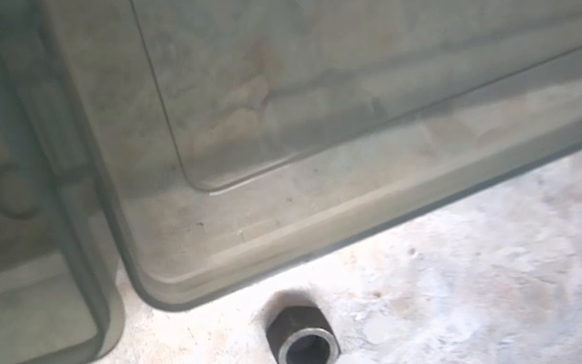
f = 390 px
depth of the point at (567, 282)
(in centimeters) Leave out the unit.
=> 15.9
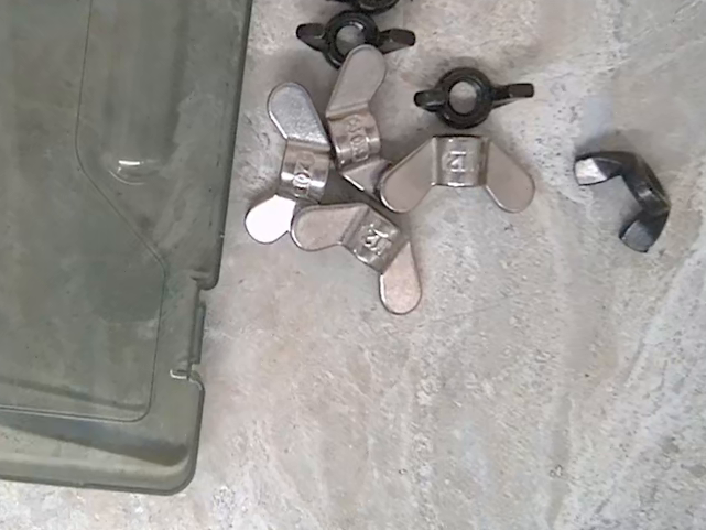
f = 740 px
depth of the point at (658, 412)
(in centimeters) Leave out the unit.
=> 30.2
